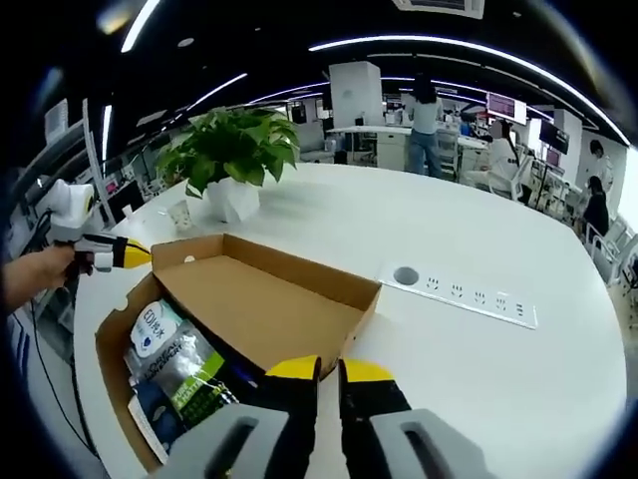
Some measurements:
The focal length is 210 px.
Can you tell me whether pixel [233, 286] or pixel [296, 108] is closer to the camera?
A: pixel [296, 108] B: pixel [233, 286]
B: pixel [233, 286]

In this picture, how far from the camera is pixel [204, 386]?
A: 0.067 m B: 0.590 m C: 0.286 m D: 0.138 m
D: 0.138 m

Is pixel [286, 255] out past 0.71 m from the camera?
A: No B: Yes
A: No

How much greater is the camera distance to pixel [334, 114] than to pixel [444, 290]?
A: 0.941 m B: 0.459 m C: 1.929 m D: 3.954 m
D: 3.954 m

Depth of pixel [493, 361] from the viewer?
A: 0.102 m B: 0.181 m
B: 0.181 m

From pixel [233, 286], how far is pixel [444, 290]?
A: 1.425 m B: 0.305 m C: 0.659 m D: 3.082 m
B: 0.305 m

Please determine how far apart pixel [286, 255] and pixel [493, 361] are.
A: 0.323 m B: 0.195 m C: 0.534 m D: 0.882 m
A: 0.323 m

